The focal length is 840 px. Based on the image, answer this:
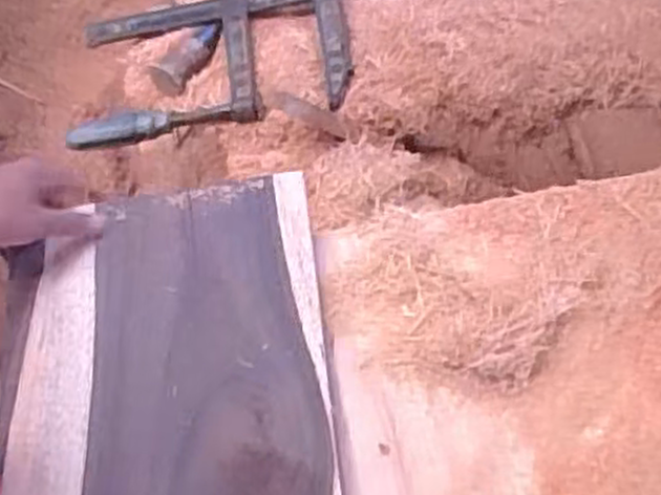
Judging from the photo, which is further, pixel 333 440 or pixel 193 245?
pixel 193 245

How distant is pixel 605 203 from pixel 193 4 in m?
0.516

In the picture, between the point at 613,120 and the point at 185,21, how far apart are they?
0.917m

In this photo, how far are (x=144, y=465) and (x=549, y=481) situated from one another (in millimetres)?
289

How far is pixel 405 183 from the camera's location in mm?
865

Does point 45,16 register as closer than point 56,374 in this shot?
No

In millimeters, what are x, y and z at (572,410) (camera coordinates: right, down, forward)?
(178, 120, 637)

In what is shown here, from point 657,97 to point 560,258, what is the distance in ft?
1.170

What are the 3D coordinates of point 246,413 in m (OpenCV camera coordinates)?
(-0.062, 0.121, 0.613)

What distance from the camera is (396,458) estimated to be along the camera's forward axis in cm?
62.3

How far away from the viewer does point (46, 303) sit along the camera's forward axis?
2.184 feet

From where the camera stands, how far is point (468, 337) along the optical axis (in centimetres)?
63.8

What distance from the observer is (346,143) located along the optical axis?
0.884m

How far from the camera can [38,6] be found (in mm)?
1869

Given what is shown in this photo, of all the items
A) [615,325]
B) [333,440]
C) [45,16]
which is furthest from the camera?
[45,16]

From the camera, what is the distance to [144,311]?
0.661 m

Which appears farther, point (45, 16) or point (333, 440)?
point (45, 16)

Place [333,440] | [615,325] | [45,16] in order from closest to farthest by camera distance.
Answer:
[333,440], [615,325], [45,16]

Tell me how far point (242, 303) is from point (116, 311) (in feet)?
0.333

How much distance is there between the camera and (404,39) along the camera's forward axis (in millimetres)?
919

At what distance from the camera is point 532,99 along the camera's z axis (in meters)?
0.895

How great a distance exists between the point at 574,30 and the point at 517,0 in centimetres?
8.0

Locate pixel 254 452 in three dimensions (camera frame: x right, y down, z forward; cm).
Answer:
(-5.4, 14.5, 60.1)
